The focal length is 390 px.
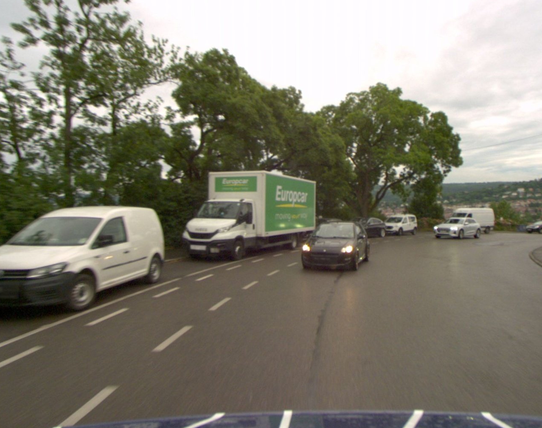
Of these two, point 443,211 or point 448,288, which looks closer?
point 448,288

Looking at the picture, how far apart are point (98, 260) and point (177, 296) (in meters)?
1.98

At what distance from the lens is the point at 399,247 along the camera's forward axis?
24.6m

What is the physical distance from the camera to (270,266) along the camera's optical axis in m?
13.3

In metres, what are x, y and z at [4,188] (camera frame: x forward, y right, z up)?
(10.85, -7.17, 0.68)

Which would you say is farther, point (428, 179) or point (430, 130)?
point (428, 179)

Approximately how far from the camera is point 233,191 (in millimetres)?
15444

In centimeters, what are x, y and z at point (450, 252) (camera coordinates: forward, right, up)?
(2139, 1025, -219)

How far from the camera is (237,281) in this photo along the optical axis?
10153 mm

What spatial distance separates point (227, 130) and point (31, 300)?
13.1 metres

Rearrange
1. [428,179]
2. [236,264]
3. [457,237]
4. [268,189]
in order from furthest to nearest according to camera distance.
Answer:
[428,179]
[457,237]
[268,189]
[236,264]

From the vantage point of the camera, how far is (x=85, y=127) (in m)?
14.9

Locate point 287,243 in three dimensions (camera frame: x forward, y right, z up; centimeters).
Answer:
(1709, 80, -132)

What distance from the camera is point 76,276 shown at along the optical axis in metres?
6.42

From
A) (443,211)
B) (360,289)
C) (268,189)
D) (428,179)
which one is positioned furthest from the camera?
(443,211)

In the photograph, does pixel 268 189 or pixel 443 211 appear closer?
pixel 268 189

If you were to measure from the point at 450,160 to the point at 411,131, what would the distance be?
424 centimetres

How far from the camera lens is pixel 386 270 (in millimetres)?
13236

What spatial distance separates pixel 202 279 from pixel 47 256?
444cm

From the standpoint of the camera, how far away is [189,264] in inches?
535

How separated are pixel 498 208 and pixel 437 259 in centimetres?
5471

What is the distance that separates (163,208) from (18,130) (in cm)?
635

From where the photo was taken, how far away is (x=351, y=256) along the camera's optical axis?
39.0ft
